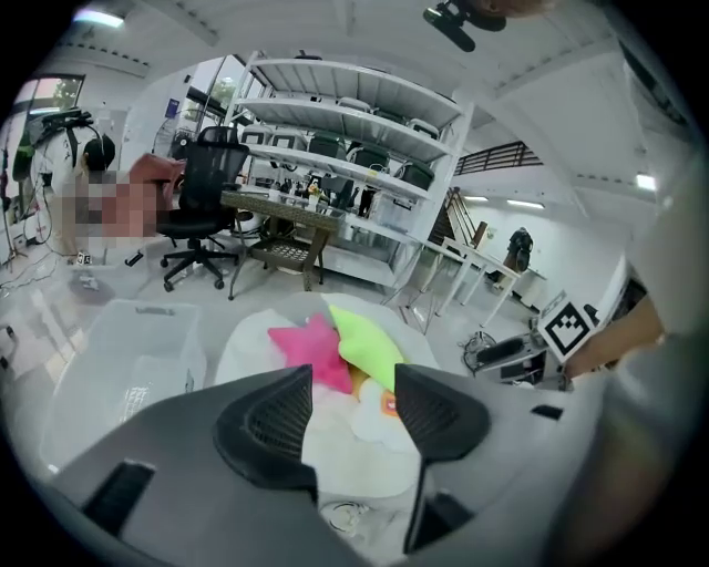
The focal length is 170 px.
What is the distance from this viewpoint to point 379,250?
6.939ft

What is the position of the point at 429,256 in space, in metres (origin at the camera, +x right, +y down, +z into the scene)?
(1.048, -0.374, 2.223)

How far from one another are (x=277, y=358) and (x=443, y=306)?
1667 millimetres

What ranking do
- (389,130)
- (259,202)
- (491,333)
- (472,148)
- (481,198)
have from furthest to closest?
(481,198) → (472,148) → (491,333) → (389,130) → (259,202)

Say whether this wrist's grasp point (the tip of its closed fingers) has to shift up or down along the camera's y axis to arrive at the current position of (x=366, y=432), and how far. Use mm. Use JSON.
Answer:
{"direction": "down", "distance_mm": 383}

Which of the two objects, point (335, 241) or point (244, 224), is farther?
point (335, 241)

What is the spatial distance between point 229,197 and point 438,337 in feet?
5.914

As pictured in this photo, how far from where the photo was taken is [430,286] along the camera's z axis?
2.346 meters

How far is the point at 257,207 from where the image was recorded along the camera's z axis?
2.235 feet

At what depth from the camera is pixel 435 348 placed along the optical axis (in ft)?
4.107

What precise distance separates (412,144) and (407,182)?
42.3cm

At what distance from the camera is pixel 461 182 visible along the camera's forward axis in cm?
524.1

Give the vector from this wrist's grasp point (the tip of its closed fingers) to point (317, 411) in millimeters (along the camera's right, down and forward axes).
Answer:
(-122, 342, 325)

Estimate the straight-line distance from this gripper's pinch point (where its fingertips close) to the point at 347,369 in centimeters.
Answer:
52.8

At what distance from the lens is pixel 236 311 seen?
90.2cm

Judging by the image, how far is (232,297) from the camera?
0.961m

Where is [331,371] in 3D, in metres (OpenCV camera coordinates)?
(-0.076, 0.299, 0.523)

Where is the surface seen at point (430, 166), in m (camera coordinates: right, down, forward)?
(0.800, -1.229, 1.472)

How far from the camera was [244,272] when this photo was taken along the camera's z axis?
1.272m

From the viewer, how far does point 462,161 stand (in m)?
4.930

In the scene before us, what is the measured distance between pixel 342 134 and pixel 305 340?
78.70 inches

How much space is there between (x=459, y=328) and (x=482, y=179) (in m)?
5.747

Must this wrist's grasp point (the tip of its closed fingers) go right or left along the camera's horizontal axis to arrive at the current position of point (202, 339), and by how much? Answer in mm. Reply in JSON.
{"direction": "left", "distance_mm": 775}

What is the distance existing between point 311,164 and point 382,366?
1932 mm

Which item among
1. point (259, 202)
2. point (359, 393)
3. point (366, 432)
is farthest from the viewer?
point (259, 202)

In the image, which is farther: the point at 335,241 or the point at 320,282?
the point at 335,241
